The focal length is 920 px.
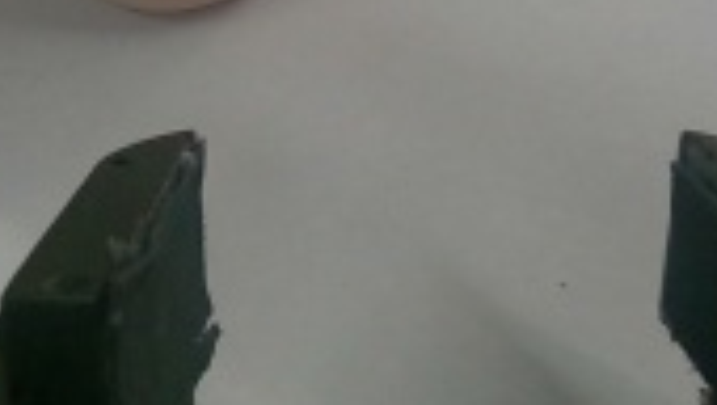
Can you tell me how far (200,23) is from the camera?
6.62 inches

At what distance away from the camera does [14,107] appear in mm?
159

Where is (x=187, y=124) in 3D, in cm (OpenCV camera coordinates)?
(-2.9, -1.3, 15.5)

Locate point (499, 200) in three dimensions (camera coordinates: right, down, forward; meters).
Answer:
(0.022, -0.001, 0.144)

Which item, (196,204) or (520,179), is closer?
(196,204)

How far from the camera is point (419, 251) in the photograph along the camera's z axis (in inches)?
5.51

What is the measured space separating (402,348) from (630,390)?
32 millimetres

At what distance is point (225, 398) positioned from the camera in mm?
129

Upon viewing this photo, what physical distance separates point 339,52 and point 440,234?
4.1 centimetres

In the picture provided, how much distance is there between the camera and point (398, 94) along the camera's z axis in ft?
0.515

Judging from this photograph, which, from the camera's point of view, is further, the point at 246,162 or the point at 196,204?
the point at 246,162

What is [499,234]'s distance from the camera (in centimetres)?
14.1

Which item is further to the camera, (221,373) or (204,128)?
(204,128)

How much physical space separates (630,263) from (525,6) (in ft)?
0.181

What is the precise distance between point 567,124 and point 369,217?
3.7 centimetres

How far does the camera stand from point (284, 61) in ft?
0.532

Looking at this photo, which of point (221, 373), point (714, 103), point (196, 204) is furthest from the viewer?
point (714, 103)

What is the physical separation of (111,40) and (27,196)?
35mm

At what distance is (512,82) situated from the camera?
0.517 feet

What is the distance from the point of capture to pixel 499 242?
0.140 meters

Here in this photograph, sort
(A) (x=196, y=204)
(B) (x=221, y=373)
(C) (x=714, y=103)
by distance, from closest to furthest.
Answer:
1. (A) (x=196, y=204)
2. (B) (x=221, y=373)
3. (C) (x=714, y=103)

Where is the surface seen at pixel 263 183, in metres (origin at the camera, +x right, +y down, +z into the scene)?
(-0.015, -0.003, 0.148)

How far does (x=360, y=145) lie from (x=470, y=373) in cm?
4.3
